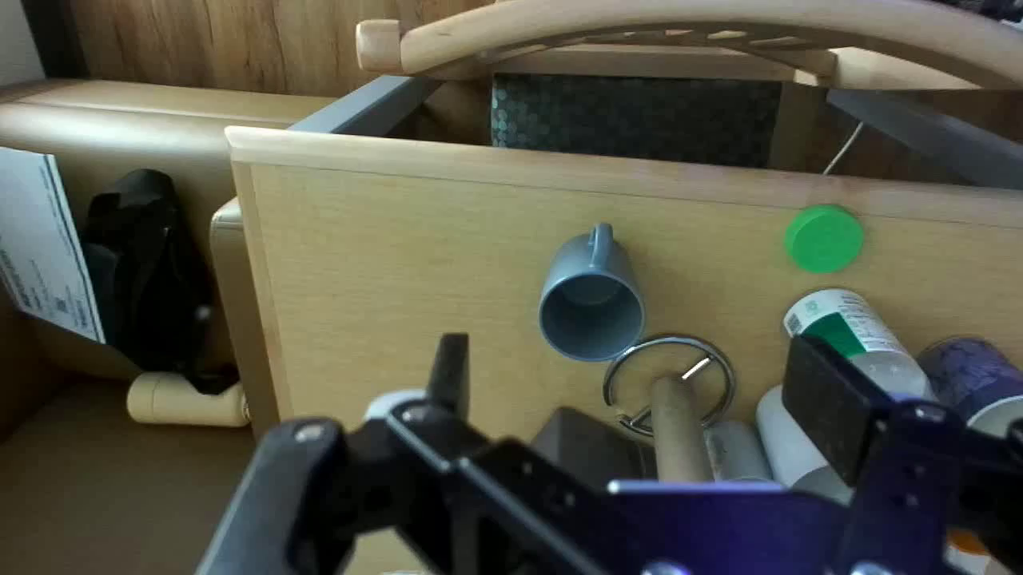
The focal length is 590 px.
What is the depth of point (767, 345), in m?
0.582
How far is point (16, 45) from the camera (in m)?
1.137
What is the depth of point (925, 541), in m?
0.075
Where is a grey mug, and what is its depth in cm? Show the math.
Pixel: (591, 303)
Endpoints: (565, 242), (608, 360)
Size in pixels = sqrt((608 - 565)**2 + (360 - 242)**2) = 126 px
Actual size ~ 11.2 cm
Depth = focal length * actual size / size in pixels = 590 * 11.2 / 126 = 52.4 cm
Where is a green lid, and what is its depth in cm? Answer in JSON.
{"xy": [824, 239], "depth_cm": 50.8}
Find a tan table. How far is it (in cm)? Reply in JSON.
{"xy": [399, 264], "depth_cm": 57.3}
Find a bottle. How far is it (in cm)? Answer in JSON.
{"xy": [843, 315], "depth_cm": 49.8}
